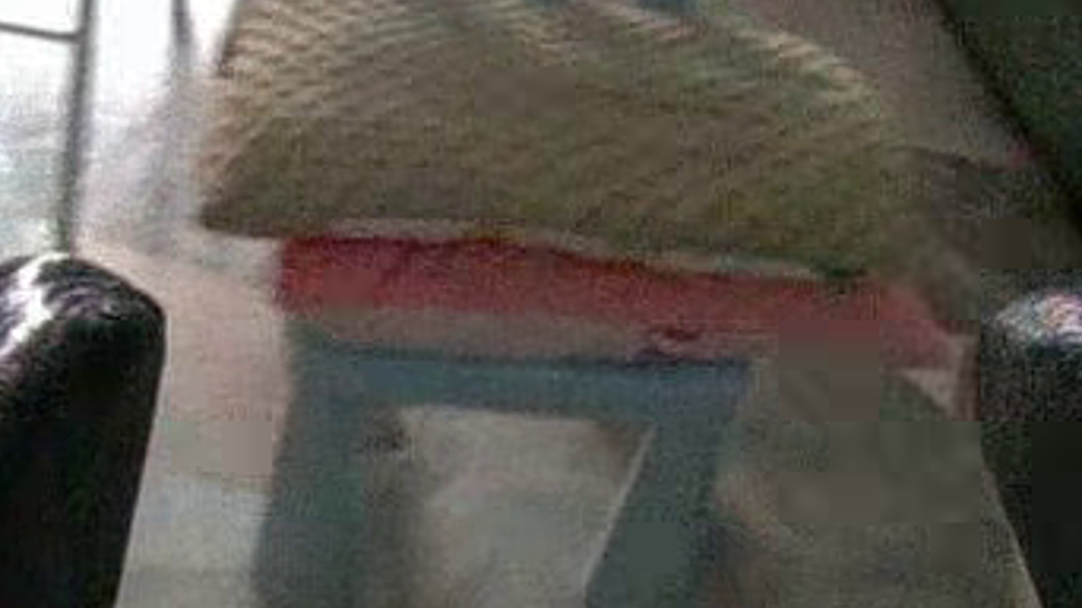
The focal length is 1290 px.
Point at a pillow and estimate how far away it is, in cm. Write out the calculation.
Position in the image: (387, 102)
Endpoints: (214, 95), (896, 146)
Size in the image = √((896 - 214)² + (146 - 95)²) = 684 px
True size ≈ 41.1 cm
Distance from the camera = focal length × true size / size in the image = 1290 × 41.1 / 684 = 77.5 cm
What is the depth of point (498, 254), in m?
0.728
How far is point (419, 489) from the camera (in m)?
1.042
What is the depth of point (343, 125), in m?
0.712
